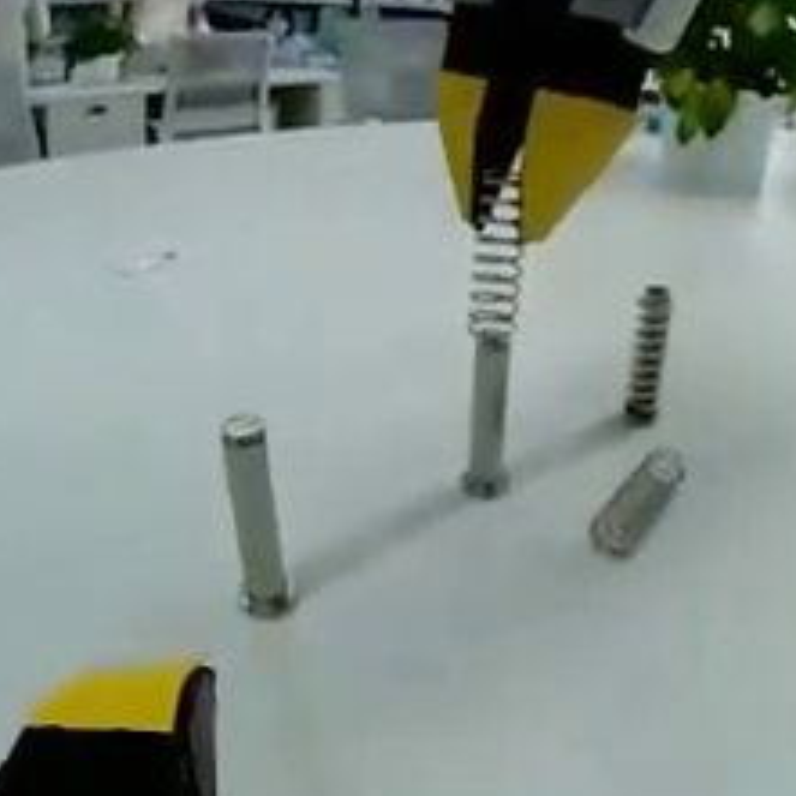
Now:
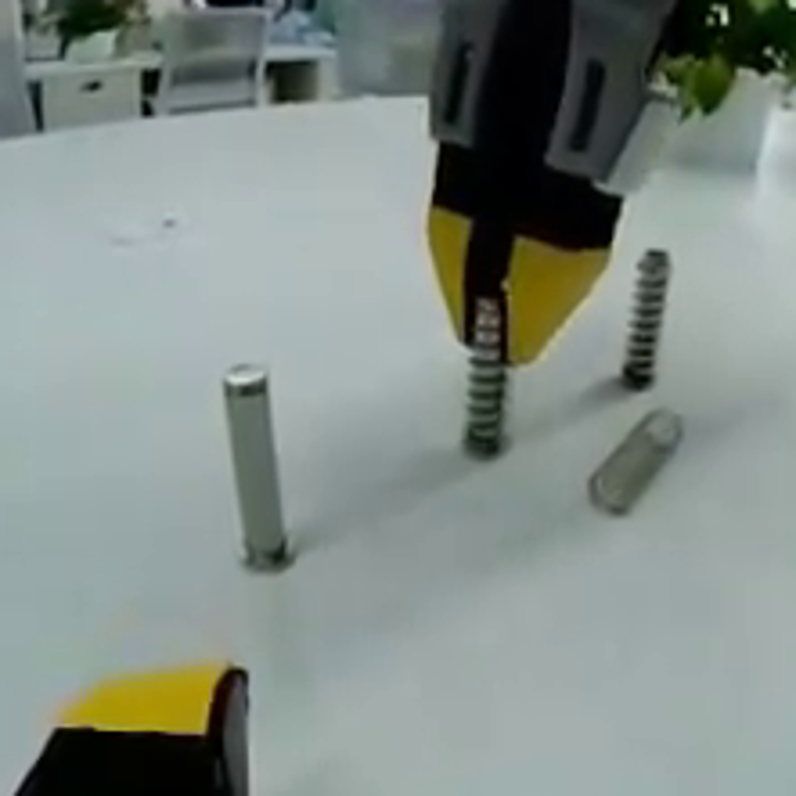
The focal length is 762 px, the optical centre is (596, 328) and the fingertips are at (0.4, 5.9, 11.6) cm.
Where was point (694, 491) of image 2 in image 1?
[699, 530]
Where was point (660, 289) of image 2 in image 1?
[662, 325]
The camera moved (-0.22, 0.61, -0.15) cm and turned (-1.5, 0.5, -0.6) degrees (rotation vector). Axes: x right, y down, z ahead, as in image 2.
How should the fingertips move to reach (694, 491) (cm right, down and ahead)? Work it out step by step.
Match in image 1: (699, 530)
Lens distortion: too large to triangulate
Depth by eye ≈ 25.7 cm
Right of the camera = (x - centre x) · depth / focal length = (694 - 596) · 25.7 / 762 = 3.3 cm
Down from the camera = (y - centre y) · depth / focal length = (491 - 328) · 25.7 / 762 = 5.5 cm
From the fingertips = (right, down, depth) - fingertips = (3.3, 5.5, 25.7) - (0.4, 5.9, 11.6) = (2.9, -0.4, 14.1) cm
Between the fingers? no
